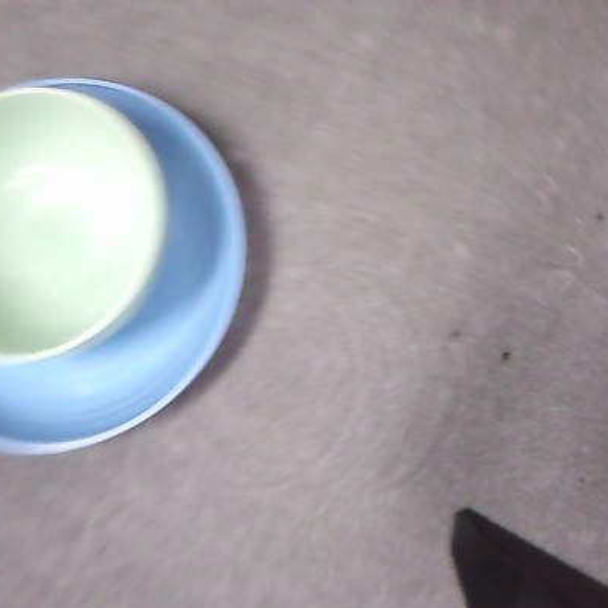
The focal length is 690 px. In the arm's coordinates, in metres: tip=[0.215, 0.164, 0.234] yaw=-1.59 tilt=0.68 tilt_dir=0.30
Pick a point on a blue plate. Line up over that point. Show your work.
Blue plate: at (45, 407)
Spot straight below the gripper: (325, 553)
Gap right in the image ≈ -0.136 m
Gap up in the image ≈ 0.069 m
Image right, in the arm's axes = (cos(yaw), sin(yaw)) = (cos(-1.59), sin(-1.59)) = (-0.019, -1.000)
Image up, in the arm's axes = (-sin(yaw), cos(yaw)) = (1.000, -0.019)
Move = gap right · image right + gap up · image up = -0.136 · (-0.019, -1.000) + 0.069 · (1.000, -0.019) = (0.072, 0.135) m
Goal = tip + move = (0.215, 0.164) + (0.072, 0.135) = (0.287, 0.299) m
Length of the move = √(0.072² + 0.135²) = 0.153 m
Lined up to begin with (within 0.02 m)? 0.153 ≥ 0.02, so no
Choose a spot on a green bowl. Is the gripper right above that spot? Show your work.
Green bowl: at (22, 211)
Spot straight below the gripper: (325, 553)
Gap right in the image ≈ -0.152 m
Gap up in the image ≈ 0.173 m
Image right, in the arm's axes = (cos(yaw), sin(yaw)) = (cos(-1.59), sin(-1.59)) = (-0.019, -1.000)
Image up, in the arm's axes = (-sin(yaw), cos(yaw)) = (1.000, -0.019)
Move = gap right · image right + gap up · image up = -0.152 · (-0.019, -1.000) + 0.173 · (1.000, -0.019) = (0.176, 0.149) m
Goal = tip + move = (0.215, 0.164) + (0.176, 0.149) = (0.391, 0.313) m
Length of the move = √(0.176² + 0.149²) = 0.231 m
Lined up (within 0.02 m)? 0.231 ≥ 0.02, so no
